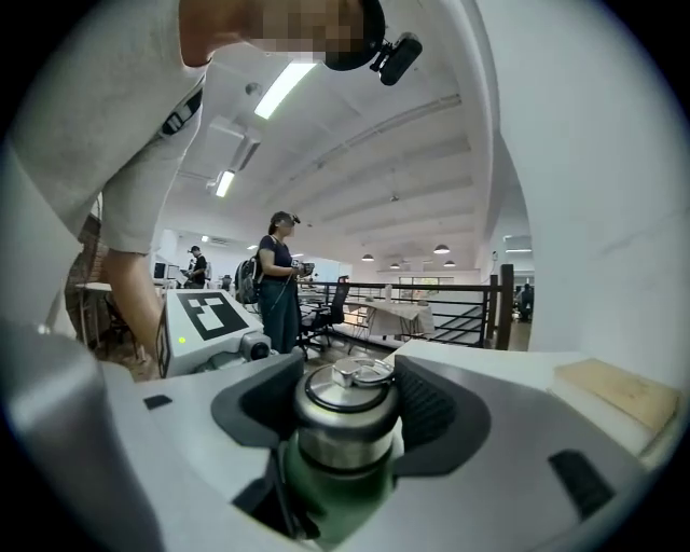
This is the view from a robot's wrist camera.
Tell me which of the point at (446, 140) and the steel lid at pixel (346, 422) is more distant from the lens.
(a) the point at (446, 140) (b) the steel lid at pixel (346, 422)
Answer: a
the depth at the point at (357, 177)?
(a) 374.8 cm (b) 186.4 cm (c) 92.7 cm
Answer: a
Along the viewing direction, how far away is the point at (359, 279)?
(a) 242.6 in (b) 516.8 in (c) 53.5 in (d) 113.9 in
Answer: a
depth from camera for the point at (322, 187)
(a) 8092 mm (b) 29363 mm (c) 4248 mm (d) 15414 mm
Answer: c
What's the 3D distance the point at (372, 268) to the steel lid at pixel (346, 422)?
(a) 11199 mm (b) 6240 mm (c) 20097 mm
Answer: b
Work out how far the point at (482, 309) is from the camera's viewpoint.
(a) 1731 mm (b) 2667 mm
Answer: a
